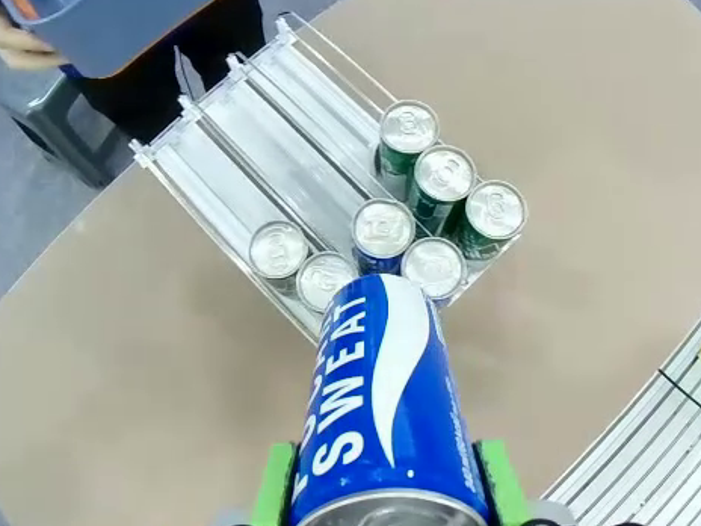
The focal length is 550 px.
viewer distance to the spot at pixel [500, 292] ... 57 cm
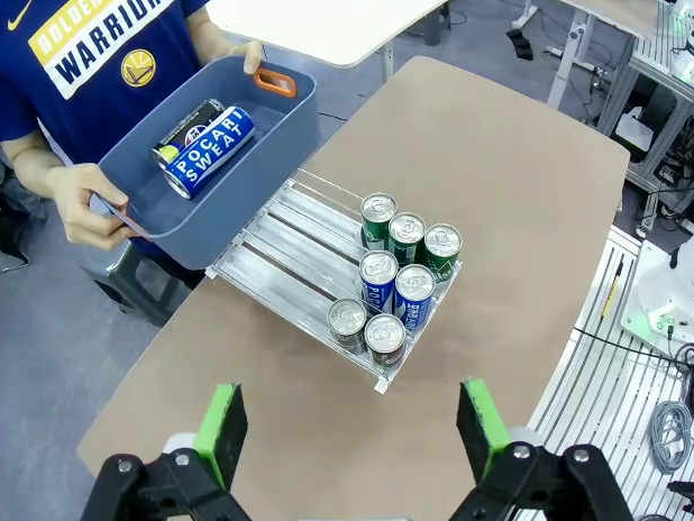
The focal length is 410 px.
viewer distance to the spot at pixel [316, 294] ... 67 cm
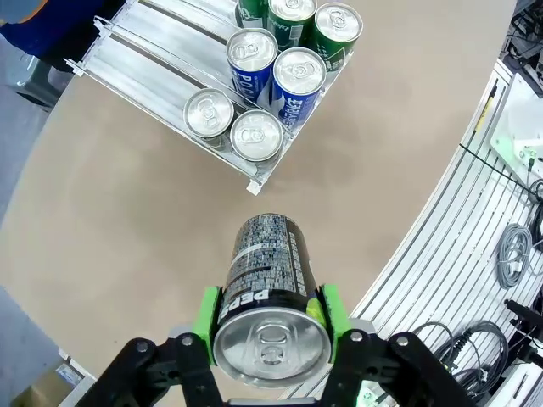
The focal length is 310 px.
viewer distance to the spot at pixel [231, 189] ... 42 cm
